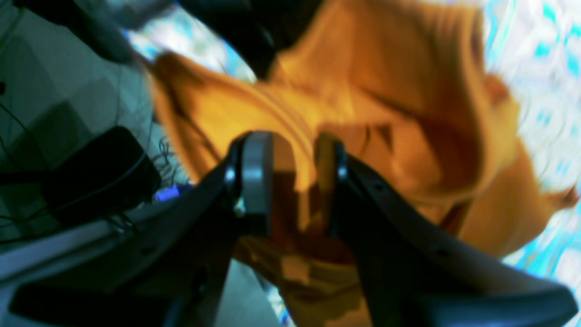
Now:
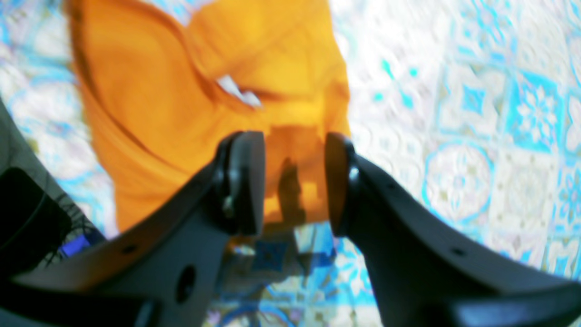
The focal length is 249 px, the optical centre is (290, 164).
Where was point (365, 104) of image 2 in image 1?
[516, 69]
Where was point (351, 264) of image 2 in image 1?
hidden
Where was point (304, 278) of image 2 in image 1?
hidden
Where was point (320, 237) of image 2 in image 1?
hidden
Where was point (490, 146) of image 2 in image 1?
out of view
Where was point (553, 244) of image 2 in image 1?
out of view
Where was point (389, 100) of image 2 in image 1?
[550, 68]
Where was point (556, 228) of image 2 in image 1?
out of view
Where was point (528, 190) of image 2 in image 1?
out of view
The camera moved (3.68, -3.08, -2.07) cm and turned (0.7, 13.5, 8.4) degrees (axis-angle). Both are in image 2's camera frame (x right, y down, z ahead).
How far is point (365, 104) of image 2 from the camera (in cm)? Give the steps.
Match in image 1: (516, 69)
Lens distortion: small
With the camera's turn undone = (516, 69) rotated by (-0.7, -13.5, -8.4) degrees = (413, 63)
Disparity in x = 413 - 365 = 48 px
Pixels from centre = 413 - 290 = 123 px
Depth = (focal length * move right - pixels from centre * move ahead) / disparity = (249 * 3.68 - 123 * (-2.07)) / 48 = (916.32 - (-254.61)) / 48 = 1170.93 / 48 = 24.4 cm
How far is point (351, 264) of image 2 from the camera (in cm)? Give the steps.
Match in image 1: hidden, so can't triangulate
Depth: about 23.6 cm
